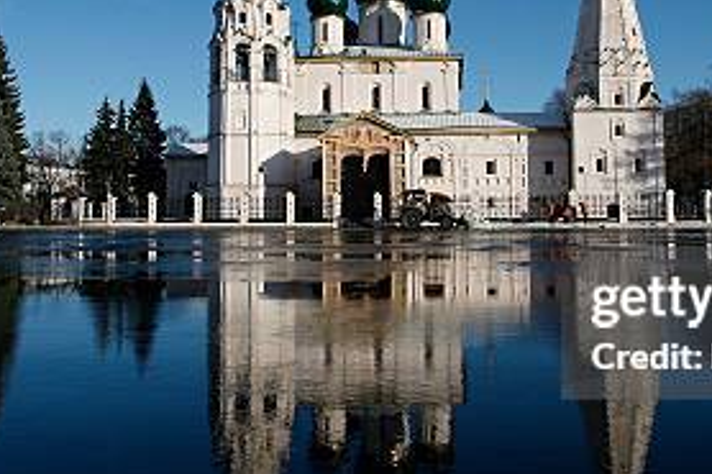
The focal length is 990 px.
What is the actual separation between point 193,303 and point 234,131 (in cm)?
4786

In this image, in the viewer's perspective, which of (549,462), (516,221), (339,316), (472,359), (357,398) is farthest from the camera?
(516,221)

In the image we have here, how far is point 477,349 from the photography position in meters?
8.86

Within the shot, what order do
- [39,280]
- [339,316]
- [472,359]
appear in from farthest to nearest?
[39,280] > [339,316] > [472,359]

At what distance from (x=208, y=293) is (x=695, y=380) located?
344 inches

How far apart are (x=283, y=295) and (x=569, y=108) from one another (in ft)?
163

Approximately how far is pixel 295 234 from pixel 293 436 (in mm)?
38081

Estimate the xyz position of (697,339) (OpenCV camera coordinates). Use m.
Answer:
(3.43, 1.02, 9.84)

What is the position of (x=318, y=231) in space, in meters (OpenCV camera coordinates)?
(-1.71, -0.29, 47.00)

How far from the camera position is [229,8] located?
198 ft

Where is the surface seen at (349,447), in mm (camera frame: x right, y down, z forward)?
(-27, 1129, 5500)

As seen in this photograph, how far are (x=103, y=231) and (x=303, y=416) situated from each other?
44.5 meters

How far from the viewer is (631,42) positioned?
5849 cm

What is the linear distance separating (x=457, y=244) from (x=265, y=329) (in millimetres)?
21361

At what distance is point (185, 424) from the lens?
616 centimetres

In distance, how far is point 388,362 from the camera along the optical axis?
808 centimetres

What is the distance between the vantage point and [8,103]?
65015mm

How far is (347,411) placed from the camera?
6310 mm

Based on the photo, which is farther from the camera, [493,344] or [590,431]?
[493,344]

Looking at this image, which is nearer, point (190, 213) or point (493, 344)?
point (493, 344)

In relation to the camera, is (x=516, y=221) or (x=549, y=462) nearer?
(x=549, y=462)

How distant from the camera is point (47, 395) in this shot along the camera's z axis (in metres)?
7.15

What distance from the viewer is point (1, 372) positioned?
8082 millimetres
